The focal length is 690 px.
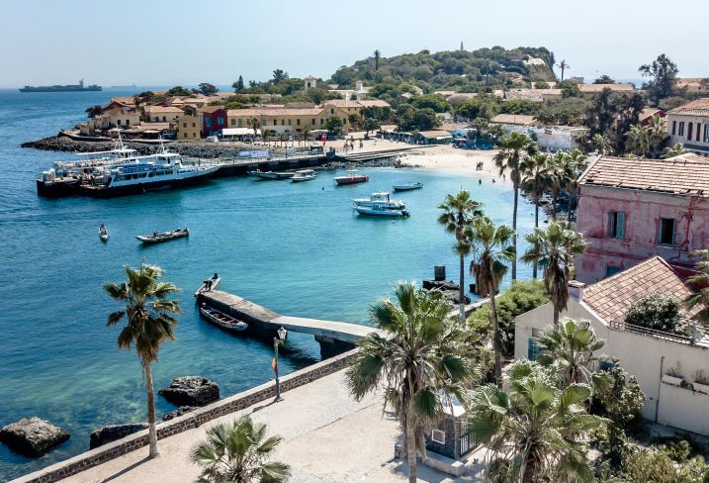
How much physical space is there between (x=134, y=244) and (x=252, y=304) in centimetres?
2898

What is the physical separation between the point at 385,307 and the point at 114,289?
11.3 m

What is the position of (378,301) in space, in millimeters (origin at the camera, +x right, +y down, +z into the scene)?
(532, 1342, 15578)

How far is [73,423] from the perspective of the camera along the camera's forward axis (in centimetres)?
3322

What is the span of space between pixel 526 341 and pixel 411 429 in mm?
12724

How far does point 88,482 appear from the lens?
2248 cm

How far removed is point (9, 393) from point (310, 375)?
60.0 feet

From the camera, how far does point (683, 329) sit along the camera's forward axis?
23641 millimetres

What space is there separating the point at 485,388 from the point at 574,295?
1206 cm

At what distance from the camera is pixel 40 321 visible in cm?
4884

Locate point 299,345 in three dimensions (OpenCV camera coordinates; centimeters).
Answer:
(-346, 652, 4338)

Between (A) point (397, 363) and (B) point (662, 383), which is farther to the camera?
(B) point (662, 383)

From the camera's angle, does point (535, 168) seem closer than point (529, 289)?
No

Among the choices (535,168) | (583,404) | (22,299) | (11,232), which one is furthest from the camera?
(11,232)

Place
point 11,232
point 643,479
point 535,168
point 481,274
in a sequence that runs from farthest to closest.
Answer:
point 11,232
point 535,168
point 481,274
point 643,479

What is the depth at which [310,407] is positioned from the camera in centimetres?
2738

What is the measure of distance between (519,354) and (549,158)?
2182cm

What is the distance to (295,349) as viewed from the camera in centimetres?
4275

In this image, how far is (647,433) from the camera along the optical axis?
74.8ft

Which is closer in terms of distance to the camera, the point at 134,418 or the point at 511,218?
the point at 134,418

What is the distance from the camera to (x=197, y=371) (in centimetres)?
3938

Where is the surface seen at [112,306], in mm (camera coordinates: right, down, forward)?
(-17975, 4806, 51531)

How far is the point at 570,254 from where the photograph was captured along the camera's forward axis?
2491 cm
